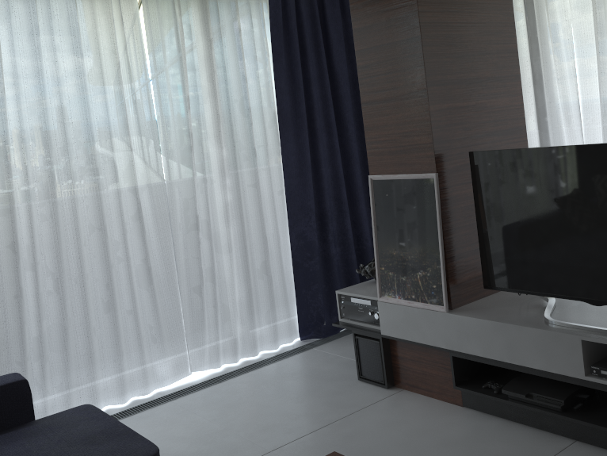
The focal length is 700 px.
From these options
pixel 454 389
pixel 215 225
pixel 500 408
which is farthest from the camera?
pixel 215 225

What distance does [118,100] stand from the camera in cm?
420

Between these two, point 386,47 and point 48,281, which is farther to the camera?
point 48,281

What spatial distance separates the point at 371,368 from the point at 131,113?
2.09 metres

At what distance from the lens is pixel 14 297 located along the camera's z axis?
12.8 feet

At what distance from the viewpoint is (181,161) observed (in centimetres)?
451

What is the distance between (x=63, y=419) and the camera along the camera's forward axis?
11.1 feet

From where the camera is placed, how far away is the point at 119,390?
430 centimetres

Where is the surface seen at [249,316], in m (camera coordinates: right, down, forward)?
(-0.37, 0.60, 4.84)

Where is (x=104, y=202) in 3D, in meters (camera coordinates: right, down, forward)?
(-1.19, -0.15, 4.22)

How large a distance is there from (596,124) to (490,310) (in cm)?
167

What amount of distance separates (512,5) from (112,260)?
9.10 ft

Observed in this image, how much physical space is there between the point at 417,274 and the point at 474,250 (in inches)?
12.9

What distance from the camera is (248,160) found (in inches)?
189

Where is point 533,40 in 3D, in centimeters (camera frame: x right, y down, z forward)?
(155, -125, 457)

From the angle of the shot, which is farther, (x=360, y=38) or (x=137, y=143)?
(x=137, y=143)

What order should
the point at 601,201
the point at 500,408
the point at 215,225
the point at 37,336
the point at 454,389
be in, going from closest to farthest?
the point at 601,201
the point at 500,408
the point at 454,389
the point at 37,336
the point at 215,225

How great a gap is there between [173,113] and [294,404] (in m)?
1.95

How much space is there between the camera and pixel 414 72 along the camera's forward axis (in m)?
3.48

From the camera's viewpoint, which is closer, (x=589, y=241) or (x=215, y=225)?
(x=589, y=241)

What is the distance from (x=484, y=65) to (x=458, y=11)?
0.34 metres

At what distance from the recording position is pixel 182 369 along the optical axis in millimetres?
4572

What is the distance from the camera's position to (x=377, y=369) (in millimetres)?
4061
